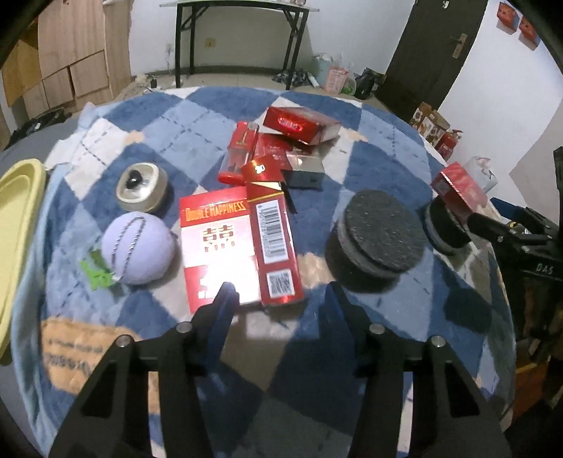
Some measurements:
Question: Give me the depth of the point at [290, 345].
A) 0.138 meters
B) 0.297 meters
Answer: A)

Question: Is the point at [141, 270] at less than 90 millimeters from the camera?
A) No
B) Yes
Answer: A)

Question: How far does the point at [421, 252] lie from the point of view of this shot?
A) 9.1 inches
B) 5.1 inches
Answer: B)

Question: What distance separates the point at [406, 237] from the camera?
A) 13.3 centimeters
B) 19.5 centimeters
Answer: A)

